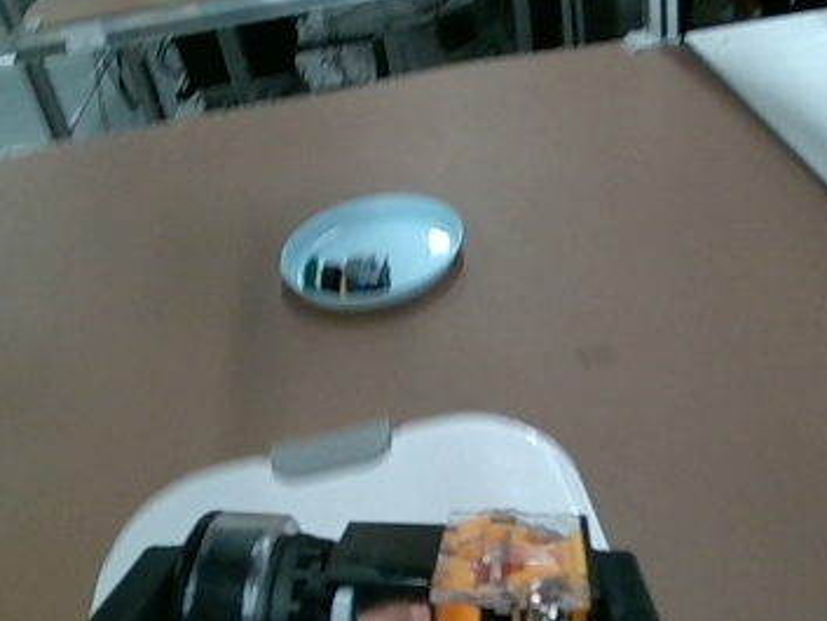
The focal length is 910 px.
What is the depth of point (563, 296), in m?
0.833
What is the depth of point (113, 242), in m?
1.039
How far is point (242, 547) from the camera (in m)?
0.140
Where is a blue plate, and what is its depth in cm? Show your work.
Pixel: (415, 233)
Endpoints: (282, 265), (461, 240)
Apparent size = √((461 − 282)² + (265 − 240)²) = 181 px
Actual size ≈ 18.2 cm
Distance from the camera = focal length × actual size ÷ apparent size = 910 × 18.2 ÷ 181 = 91.5 cm
